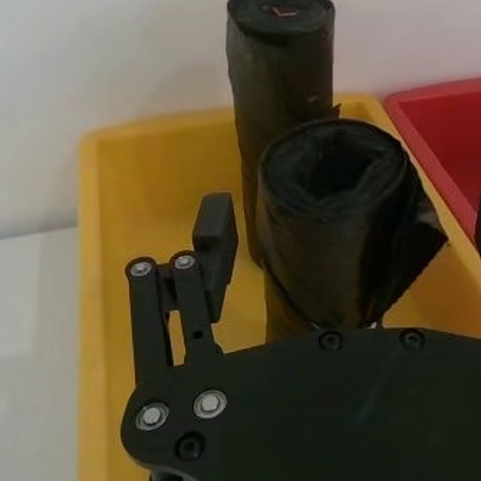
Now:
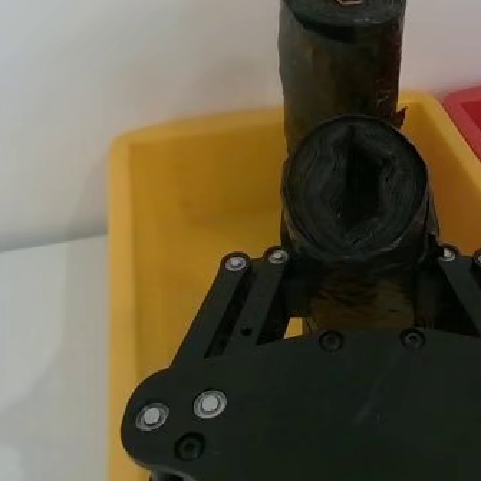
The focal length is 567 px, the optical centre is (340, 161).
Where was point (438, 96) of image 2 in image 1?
[379, 97]
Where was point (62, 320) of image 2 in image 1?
[34, 304]
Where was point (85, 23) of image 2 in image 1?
[55, 32]
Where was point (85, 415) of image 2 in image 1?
[57, 385]
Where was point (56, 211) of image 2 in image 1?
[27, 206]
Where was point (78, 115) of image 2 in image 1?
[48, 116]
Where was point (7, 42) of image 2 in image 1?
out of view
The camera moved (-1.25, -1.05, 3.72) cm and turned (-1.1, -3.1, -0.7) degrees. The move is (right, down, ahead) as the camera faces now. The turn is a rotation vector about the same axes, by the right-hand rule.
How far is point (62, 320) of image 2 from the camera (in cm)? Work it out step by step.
Match in image 1: (34, 304)
Lens distortion: small
With the camera's turn undone = (34, 304) rotated by (1.1, 3.1, 0.7) degrees = (72, 285)
Disparity in y = 285 − 320 = -35 px
Pixels from centre = 285 − 161 = 124 px
Depth = (focal length × move down − pixels from centre × move ahead) / disparity = (567 × (-1.05) − 124 × 3.72) / (-35) = (-595.35 − 461.28) / (-35) = -1056.63 / (-35) = 30.2 cm
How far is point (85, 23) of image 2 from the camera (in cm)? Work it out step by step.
Match in image 1: (55, 32)
Lens distortion: small
With the camera's turn undone = (55, 32) rotated by (1.1, 3.1, 0.7) degrees = (93, 21)
Disparity in x = 93 − 85 = 8 px, too small to triangulate
Depth ≈ 27.9 cm
